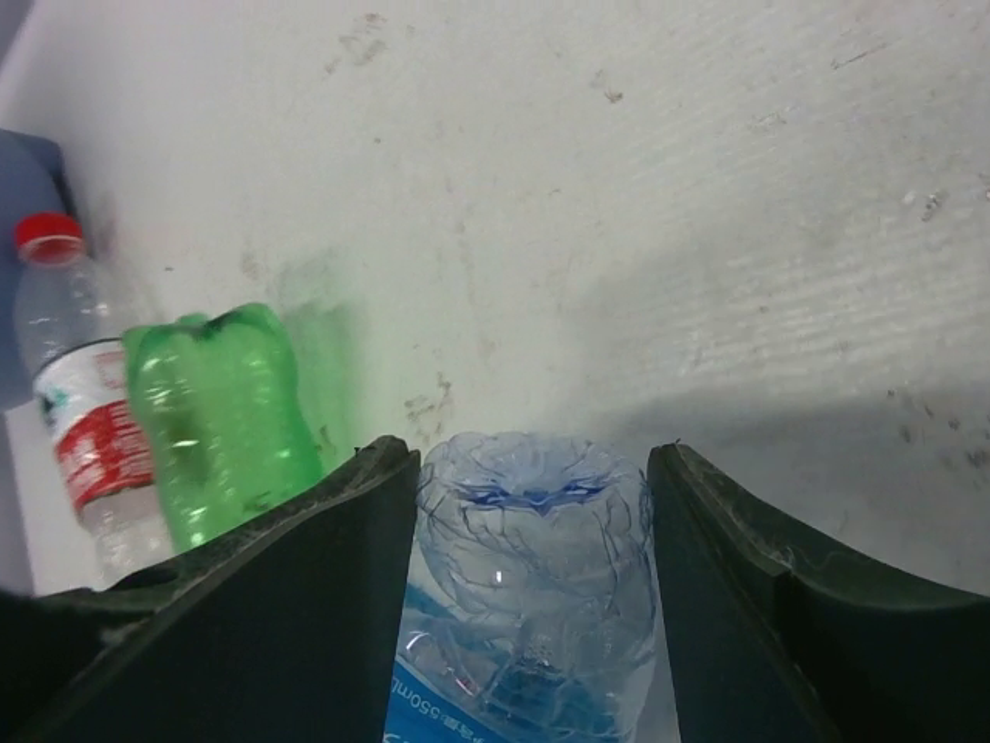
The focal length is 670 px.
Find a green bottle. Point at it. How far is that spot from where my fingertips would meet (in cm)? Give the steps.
Where the fingertips would meet: pixel (533, 453), depth ≈ 14.9 cm
Green bottle: pixel (212, 367), depth ≈ 23.5 cm
Forward = object depth - fingertip depth = 23.5 - 14.9 = 8.6 cm
Right of the fingertips ≈ -11.5 cm
Down from the fingertips ≈ -1.9 cm
Total distance = √(forward² + right² + down²) = √(8.6² + (-11.5)² + (-1.9)²) = 14.5 cm
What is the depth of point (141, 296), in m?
0.40
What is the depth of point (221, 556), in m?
0.08
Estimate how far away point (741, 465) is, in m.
0.17
